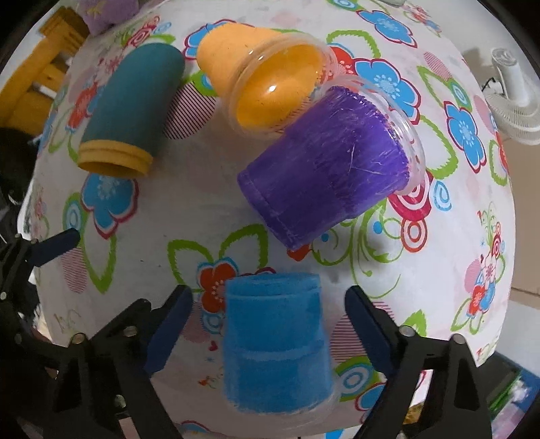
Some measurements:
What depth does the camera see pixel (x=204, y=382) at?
14.4 centimetres

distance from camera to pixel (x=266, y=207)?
8.9 centimetres

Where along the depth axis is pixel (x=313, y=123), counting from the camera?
8.1 centimetres

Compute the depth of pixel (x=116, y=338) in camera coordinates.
6.5 centimetres

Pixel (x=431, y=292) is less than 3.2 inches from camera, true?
no

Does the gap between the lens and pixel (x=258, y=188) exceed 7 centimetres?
yes

